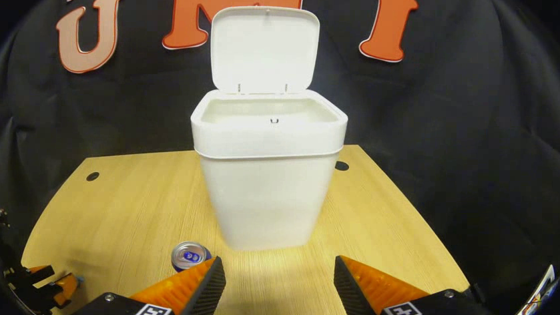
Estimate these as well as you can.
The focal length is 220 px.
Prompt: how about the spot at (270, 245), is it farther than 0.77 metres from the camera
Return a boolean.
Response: False

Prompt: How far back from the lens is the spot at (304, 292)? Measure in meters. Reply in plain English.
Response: Seen from the camera, the spot at (304, 292) lies at a depth of 0.289 metres.

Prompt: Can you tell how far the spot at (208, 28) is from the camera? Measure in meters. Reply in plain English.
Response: The distance between the lens and the spot at (208, 28) is 0.394 metres.

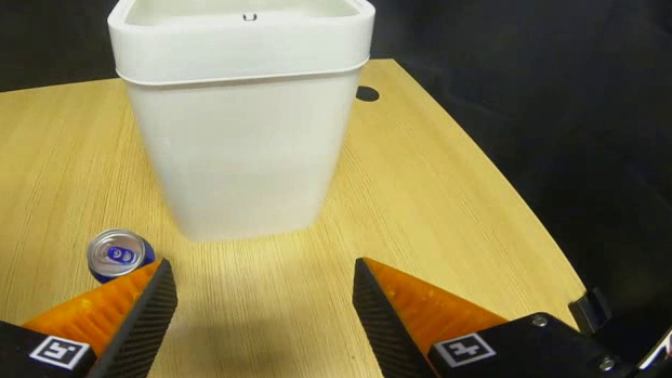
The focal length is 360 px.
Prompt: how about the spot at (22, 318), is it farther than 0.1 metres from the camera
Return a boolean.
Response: True

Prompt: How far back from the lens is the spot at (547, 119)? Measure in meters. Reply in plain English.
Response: Seen from the camera, the spot at (547, 119) lies at a depth of 0.704 metres.

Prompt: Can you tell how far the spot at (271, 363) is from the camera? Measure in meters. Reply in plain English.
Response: The distance between the lens and the spot at (271, 363) is 0.295 metres.

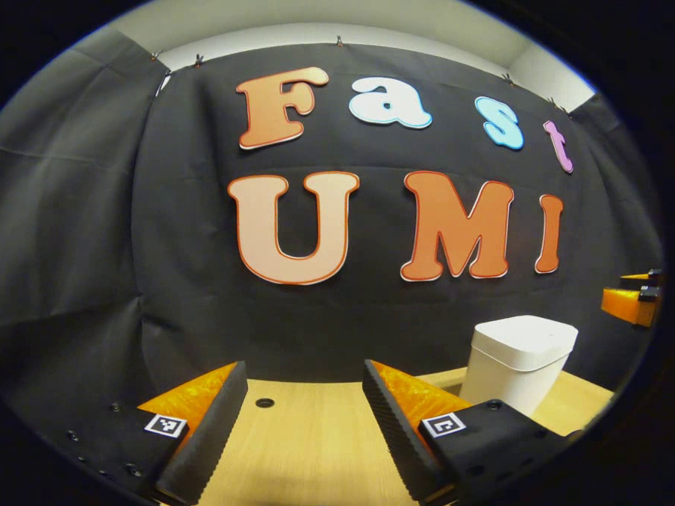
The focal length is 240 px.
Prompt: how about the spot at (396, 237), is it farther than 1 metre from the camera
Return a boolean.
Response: False

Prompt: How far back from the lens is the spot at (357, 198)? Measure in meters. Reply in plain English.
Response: Seen from the camera, the spot at (357, 198) lies at a depth of 0.584 metres.

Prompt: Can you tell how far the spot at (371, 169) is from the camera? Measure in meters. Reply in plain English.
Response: The distance between the lens and the spot at (371, 169) is 0.578 metres.

